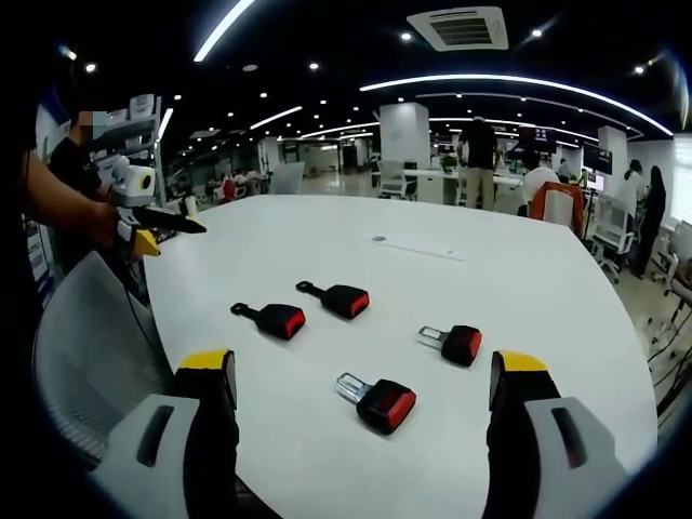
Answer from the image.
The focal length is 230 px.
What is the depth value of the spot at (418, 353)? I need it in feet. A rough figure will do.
1 foot

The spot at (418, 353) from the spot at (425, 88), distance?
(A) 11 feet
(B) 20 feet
(B)

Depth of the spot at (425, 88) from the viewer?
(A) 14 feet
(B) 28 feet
(A)

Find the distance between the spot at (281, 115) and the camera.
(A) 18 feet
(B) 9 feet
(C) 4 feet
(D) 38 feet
(A)

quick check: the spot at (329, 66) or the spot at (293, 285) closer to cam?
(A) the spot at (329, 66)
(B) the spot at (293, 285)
(B)

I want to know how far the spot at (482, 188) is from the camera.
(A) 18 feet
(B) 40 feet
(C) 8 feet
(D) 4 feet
(C)

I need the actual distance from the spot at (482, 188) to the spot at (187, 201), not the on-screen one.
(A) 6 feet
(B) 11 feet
(B)

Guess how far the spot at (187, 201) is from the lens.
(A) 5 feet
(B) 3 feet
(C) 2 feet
(A)

